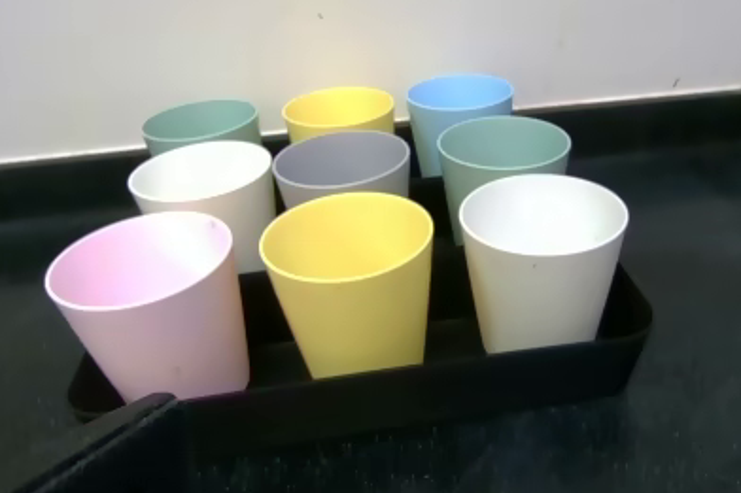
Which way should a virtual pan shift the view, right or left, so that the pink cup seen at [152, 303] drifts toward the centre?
left
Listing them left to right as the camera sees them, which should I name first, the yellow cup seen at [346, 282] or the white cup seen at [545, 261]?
the yellow cup
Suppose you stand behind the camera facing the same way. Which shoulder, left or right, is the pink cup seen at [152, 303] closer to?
left
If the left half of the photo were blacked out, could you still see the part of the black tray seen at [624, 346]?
yes
